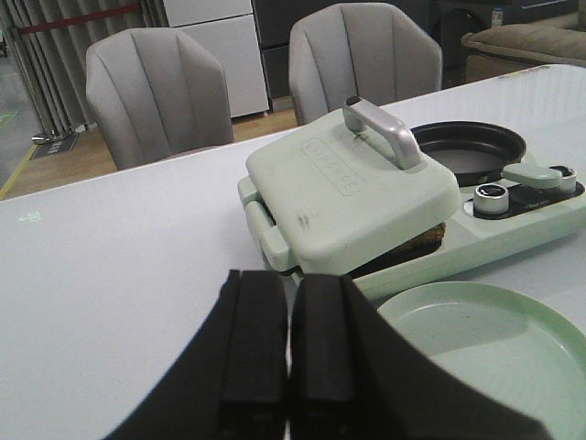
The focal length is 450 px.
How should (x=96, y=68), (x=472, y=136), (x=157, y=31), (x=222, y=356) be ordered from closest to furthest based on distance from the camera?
(x=222, y=356)
(x=472, y=136)
(x=96, y=68)
(x=157, y=31)

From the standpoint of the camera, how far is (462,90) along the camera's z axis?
1.004 metres

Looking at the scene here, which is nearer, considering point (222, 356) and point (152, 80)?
point (222, 356)

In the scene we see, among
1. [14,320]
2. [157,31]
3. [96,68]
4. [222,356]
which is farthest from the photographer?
[157,31]

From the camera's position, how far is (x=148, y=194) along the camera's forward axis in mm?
764

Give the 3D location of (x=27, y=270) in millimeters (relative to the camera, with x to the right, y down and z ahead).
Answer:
(-359, 96, 610)

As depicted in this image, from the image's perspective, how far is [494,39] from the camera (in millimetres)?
1736

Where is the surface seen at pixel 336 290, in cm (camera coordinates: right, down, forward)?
(1.0, 2.2, 10.7)

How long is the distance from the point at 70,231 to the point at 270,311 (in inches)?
26.87

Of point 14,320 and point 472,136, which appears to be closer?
point 14,320

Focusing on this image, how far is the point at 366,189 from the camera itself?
1.417 ft

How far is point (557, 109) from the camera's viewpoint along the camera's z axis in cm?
83.0

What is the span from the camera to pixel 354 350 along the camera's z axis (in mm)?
85

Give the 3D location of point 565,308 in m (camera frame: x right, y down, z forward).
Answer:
(0.251, 0.101, 0.419)

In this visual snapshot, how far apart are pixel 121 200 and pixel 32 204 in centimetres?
16.9

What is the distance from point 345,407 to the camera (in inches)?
3.04

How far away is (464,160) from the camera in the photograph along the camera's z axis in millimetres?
586

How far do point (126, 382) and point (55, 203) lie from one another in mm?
477

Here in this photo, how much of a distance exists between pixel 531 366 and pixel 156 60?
1584 millimetres

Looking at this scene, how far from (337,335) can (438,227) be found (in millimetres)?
362

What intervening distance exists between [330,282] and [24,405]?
1.393ft

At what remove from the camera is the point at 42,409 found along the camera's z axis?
1.320ft

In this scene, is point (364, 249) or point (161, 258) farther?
point (161, 258)
